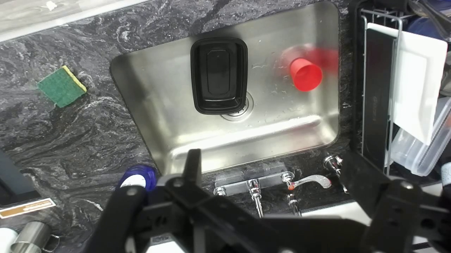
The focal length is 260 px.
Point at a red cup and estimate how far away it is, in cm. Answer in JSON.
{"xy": [306, 74], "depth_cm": 67.5}
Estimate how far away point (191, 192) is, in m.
0.108
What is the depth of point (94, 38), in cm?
56.0
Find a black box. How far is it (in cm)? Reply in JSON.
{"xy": [219, 76], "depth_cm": 75.6}
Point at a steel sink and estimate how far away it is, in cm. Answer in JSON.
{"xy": [159, 84], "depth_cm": 76.0}
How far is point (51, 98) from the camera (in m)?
0.619
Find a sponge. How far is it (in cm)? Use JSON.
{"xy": [61, 87], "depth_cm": 60.4}
